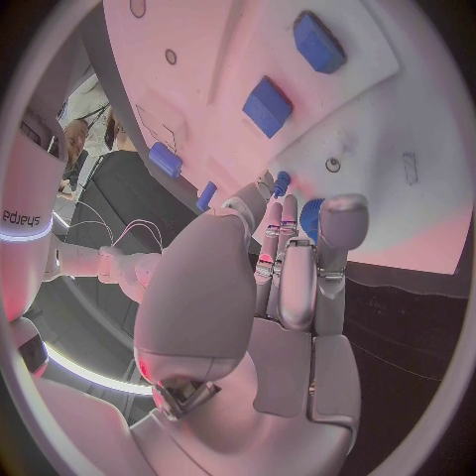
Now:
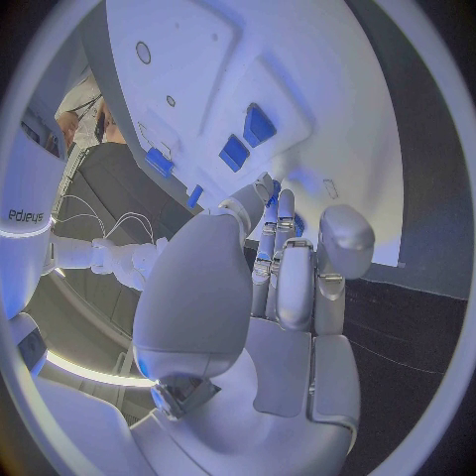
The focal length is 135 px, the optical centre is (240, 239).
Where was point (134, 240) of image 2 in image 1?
[145, 249]
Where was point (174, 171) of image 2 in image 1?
[182, 170]
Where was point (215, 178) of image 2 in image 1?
[233, 167]
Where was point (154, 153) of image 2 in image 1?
[158, 148]
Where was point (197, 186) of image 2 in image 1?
[209, 184]
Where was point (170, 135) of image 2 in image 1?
[173, 115]
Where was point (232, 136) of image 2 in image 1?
[264, 79]
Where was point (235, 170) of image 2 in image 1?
[271, 132]
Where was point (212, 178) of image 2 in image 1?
[229, 170]
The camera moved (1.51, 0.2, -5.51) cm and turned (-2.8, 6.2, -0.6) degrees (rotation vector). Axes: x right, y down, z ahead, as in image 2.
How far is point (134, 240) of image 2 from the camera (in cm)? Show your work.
In image 1: (145, 249)
Lens distortion: too large to triangulate
Depth by eye ≈ 104.1 cm
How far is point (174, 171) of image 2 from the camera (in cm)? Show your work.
In image 1: (182, 170)
Lens distortion: too large to triangulate
Depth by eye ≈ 29.9 cm
